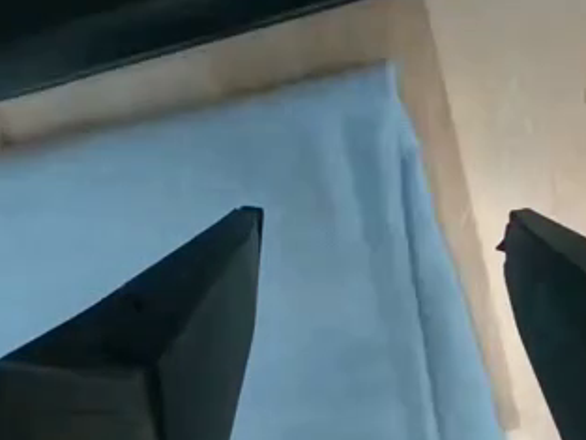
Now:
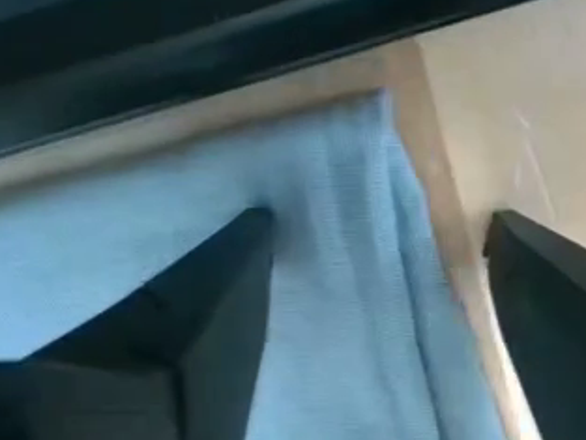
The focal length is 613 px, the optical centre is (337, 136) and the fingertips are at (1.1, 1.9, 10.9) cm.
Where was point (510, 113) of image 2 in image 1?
[501, 54]
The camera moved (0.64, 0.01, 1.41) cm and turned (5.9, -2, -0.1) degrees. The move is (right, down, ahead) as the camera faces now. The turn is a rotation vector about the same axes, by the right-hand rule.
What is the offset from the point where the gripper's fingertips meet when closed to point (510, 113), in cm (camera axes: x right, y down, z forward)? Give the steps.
Same point in image 1: (501, 54)
Lens distortion: small
With the camera's turn undone = (501, 54) rotated by (-5.9, 2, 0.1) degrees = (523, 117)
Shift in x = 523 − 510 = 13 px
Pixels from centre = 523 − 337 = 186 px
Depth = (focal length × move right − pixels from centre × move ahead) ÷ shift = (613 × 0.64 − 186 × 1.41) ÷ 13 = (392.32 − 262.26) ÷ 13 = 130.06 ÷ 13 = 10.0 cm
Right of the camera = (x − centre x) × depth ÷ focal length = (510 − 337) × 10.0 ÷ 613 = 2.8 cm
Down from the camera = (y − centre y) × depth ÷ focal length = (113 − 136) × 10.0 ÷ 613 = -0.4 cm
Offset = (right, down, depth) − fingertips = (2.8, -0.4, 10.0) − (1.1, 1.9, 10.9) = (1.7, -2.3, -0.9) cm
If I closed now, would that point be between the fingertips? no
